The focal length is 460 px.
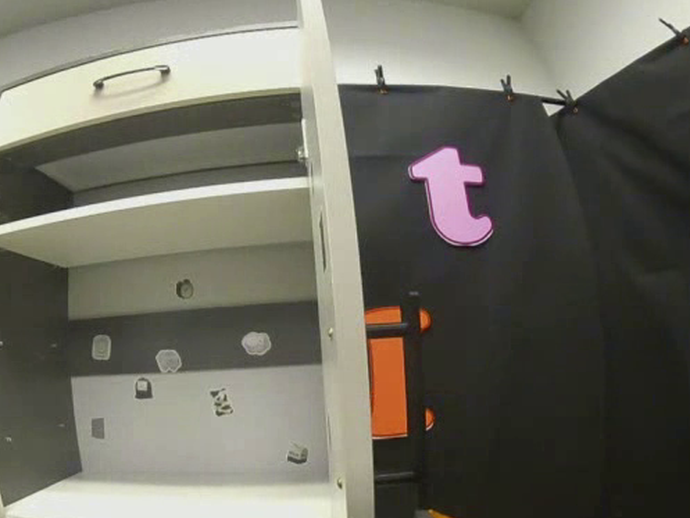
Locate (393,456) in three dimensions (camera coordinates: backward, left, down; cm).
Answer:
(-41.2, -5.5, 22.5)

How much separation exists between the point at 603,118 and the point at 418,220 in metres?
0.32

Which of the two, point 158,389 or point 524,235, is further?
point 524,235

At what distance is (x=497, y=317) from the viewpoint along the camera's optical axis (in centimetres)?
46.1

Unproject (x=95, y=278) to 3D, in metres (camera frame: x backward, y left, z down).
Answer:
(-0.370, 0.232, 0.011)

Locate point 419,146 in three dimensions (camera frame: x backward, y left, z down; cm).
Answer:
(-52.5, -9.2, -15.8)

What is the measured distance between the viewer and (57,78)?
10.98 inches

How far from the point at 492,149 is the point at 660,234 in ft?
0.77

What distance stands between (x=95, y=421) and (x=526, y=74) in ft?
3.13

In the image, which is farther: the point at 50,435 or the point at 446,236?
the point at 446,236

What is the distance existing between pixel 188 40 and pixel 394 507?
53.4 centimetres

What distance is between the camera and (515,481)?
0.41m

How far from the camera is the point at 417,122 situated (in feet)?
1.77

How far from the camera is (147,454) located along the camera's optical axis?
33.3cm

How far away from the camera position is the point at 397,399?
426 mm

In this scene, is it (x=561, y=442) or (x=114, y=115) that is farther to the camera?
(x=561, y=442)

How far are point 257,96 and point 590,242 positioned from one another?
0.43m

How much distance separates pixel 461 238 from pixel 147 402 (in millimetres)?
374

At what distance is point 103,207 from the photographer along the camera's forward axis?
0.807 ft

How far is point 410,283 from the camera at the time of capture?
46.4cm

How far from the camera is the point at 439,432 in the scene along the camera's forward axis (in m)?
0.42
